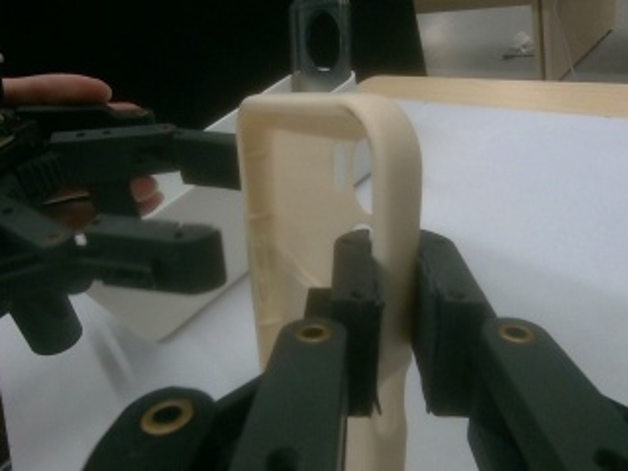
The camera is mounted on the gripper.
1. Which is farther from the spot the photo was taken from, the spot at pixel 422,224 or the spot at pixel 157,413? Tell me briefly.
The spot at pixel 422,224 is further.
2. Which is farther from the spot the photo was taken from, the spot at pixel 530,34 or the spot at pixel 207,138? Tell me briefly.
The spot at pixel 530,34 is further.
3. Which is farther from the spot the photo was taken from, the spot at pixel 599,140 or the spot at pixel 487,73? Tell me briefly.
The spot at pixel 487,73 is further.
4. how far away is the spot at pixel 497,26 from the camera in this shot
Tell me briefly.
That's 2352 mm.
